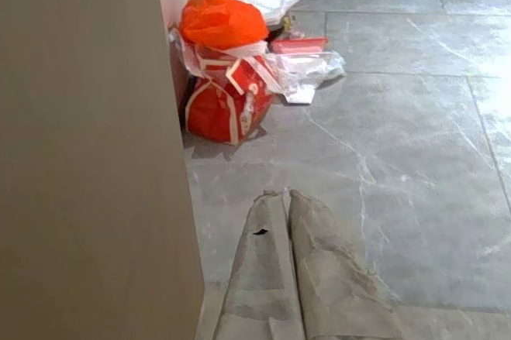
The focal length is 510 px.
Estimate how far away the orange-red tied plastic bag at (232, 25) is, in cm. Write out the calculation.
Real span ≈ 19.5 cm
Edge pixels: (182, 12), (267, 34)
Apparent span = √((267 − 182)² + (34 − 12)²) = 88 px
Depth = focal length × real span / apparent span = 510 × 19.5 / 88 = 113.0 cm
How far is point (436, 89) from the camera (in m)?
1.396
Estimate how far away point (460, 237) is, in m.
1.020
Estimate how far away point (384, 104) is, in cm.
135.3
